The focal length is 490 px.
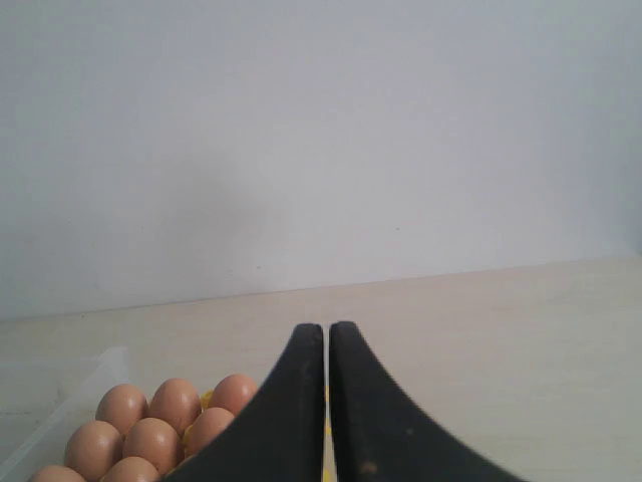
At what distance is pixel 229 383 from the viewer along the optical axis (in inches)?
15.98

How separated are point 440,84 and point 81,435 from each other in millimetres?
532

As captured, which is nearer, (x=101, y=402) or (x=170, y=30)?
(x=101, y=402)

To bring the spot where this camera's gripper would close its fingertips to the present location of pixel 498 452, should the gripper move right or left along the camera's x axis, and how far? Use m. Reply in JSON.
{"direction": "right", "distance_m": 0.141}

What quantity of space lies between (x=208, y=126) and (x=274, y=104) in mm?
92

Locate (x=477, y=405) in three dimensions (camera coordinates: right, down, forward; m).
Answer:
(0.144, 0.165, 0.451)

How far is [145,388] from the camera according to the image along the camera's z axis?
540mm

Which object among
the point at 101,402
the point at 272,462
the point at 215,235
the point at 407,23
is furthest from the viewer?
the point at 215,235

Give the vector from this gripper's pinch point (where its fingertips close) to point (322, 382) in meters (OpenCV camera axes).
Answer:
(-0.001, -0.002, -0.021)

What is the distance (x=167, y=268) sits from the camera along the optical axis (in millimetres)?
723

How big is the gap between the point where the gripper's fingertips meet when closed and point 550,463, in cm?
34.8

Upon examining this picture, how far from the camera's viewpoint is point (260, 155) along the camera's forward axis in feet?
2.169

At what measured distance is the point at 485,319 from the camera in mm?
587

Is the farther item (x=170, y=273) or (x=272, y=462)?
(x=170, y=273)

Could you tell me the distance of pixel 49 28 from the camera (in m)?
0.611

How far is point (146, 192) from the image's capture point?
0.683 metres

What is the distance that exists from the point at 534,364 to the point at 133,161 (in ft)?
1.779

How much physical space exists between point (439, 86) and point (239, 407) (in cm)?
44.8

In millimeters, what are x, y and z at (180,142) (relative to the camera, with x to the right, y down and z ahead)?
(-185, -107, 657)

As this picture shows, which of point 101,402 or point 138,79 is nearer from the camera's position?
point 101,402

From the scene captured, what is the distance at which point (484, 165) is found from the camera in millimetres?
660

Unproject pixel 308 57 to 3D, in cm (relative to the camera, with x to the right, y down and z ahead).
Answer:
(-1.4, -20.5, 61.7)

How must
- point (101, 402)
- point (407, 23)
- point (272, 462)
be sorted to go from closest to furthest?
point (272, 462)
point (101, 402)
point (407, 23)

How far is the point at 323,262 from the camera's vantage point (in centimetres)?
71.5

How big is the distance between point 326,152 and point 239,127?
4.69 inches

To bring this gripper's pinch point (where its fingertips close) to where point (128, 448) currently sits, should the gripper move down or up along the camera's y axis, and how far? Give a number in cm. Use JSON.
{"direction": "down", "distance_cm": 13.0}

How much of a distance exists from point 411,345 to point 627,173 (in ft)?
1.250
